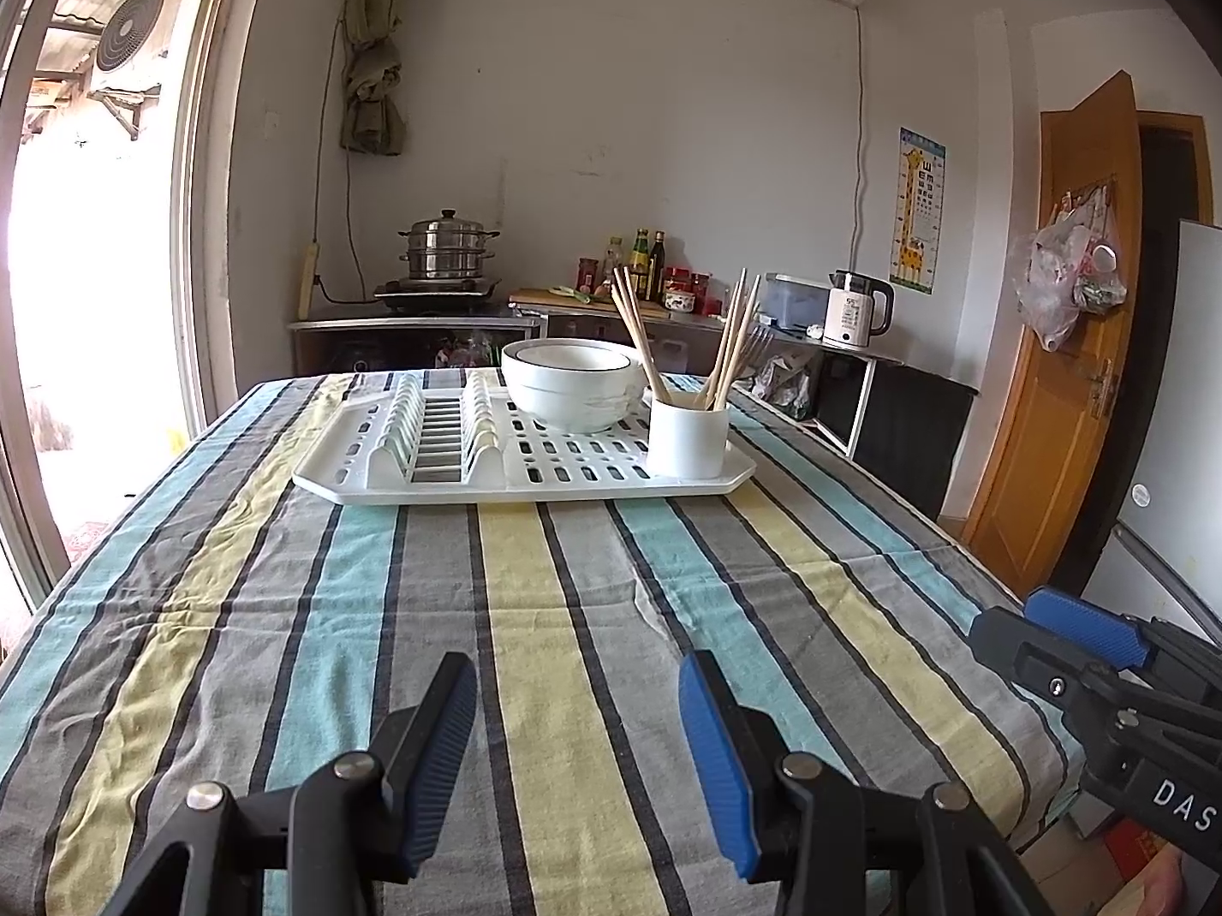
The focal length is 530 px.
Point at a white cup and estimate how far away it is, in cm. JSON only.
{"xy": [684, 439], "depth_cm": 41.6}
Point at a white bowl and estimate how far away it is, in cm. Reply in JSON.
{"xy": [575, 385], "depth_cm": 46.4}
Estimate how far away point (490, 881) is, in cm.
15.1
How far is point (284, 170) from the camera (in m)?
1.019
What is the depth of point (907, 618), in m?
0.301
